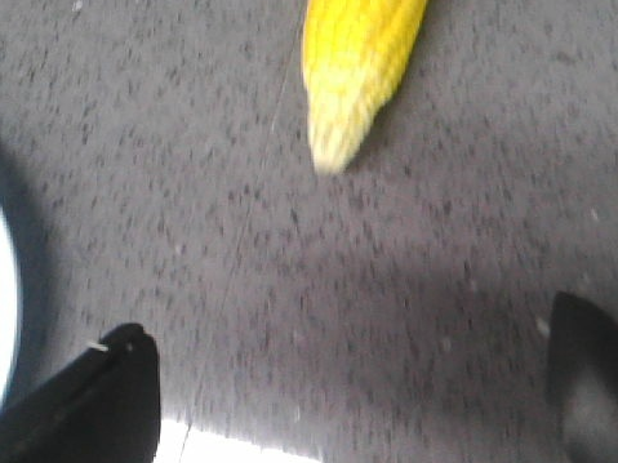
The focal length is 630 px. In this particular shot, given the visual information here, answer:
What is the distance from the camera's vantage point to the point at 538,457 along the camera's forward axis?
241 millimetres

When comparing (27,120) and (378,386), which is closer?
(378,386)

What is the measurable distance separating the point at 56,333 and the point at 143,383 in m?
0.165

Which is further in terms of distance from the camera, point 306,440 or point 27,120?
point 27,120

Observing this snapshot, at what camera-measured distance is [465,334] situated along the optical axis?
0.816 ft

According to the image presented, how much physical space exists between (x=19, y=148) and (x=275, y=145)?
105mm

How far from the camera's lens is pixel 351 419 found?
247 mm

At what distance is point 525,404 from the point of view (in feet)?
0.799

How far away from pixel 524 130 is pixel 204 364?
16.0 centimetres

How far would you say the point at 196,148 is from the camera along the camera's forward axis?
26.6cm

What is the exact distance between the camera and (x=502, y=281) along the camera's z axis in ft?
0.823

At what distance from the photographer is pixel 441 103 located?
264 millimetres

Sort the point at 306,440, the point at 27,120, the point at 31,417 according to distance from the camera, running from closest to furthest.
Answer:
the point at 31,417 → the point at 306,440 → the point at 27,120

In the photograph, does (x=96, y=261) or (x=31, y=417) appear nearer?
(x=31, y=417)

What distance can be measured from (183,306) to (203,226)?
32 millimetres

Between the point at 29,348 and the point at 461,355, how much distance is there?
168 millimetres

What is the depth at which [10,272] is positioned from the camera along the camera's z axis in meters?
0.243

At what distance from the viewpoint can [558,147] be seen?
10.15 inches

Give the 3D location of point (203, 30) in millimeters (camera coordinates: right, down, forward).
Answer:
(-46, -87, 275)

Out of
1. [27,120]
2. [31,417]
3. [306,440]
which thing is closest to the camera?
[31,417]

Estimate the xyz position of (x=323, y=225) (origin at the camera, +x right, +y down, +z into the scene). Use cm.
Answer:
(0.6, -0.3, 25.9)

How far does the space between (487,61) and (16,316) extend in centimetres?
21.1

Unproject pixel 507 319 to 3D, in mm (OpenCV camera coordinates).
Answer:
(78, 34, 249)
